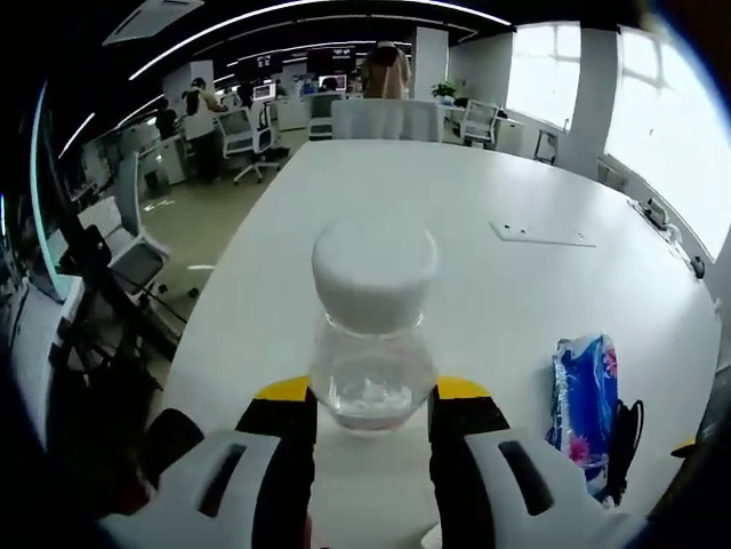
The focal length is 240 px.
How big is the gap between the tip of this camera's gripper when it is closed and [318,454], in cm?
10.6

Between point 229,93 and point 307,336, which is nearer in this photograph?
point 307,336

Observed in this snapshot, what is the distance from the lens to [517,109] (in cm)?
272.1

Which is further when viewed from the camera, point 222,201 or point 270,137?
point 270,137

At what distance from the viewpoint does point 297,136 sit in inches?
143.34

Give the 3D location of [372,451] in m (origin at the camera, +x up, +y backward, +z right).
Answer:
(-0.141, -0.154, 0.000)

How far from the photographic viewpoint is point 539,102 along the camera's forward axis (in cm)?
222.1

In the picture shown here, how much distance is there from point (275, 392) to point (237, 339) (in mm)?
173

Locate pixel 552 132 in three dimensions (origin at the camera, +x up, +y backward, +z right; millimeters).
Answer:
(1915, -2178, 2445)

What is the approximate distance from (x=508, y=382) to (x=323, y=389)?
0.645ft

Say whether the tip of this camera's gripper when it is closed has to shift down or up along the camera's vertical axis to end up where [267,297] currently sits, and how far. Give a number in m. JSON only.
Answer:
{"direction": "up", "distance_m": 0.021}

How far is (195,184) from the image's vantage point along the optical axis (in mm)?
2532

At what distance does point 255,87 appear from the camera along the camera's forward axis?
2119 millimetres

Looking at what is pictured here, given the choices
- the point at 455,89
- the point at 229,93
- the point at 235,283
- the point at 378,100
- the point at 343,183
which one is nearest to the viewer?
the point at 235,283

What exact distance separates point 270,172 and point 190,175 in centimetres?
145.1

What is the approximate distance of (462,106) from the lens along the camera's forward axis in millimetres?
2494

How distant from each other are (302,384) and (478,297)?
0.767 feet

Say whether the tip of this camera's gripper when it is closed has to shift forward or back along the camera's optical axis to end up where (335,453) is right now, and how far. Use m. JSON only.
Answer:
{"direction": "forward", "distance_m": 0.027}

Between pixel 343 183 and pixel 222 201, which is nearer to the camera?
pixel 343 183

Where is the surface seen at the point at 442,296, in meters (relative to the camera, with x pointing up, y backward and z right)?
(-0.027, -0.270, 0.080)

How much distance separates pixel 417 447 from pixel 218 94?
3.249m

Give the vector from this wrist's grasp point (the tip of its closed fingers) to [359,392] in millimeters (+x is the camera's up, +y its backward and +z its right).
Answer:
(8, 47, -2)

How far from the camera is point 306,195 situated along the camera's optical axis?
0.445 metres

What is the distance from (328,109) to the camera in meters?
2.020

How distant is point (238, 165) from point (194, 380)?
3.031 meters

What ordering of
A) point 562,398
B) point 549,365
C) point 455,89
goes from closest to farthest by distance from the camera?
point 562,398, point 549,365, point 455,89

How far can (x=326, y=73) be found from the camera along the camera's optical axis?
2210 millimetres
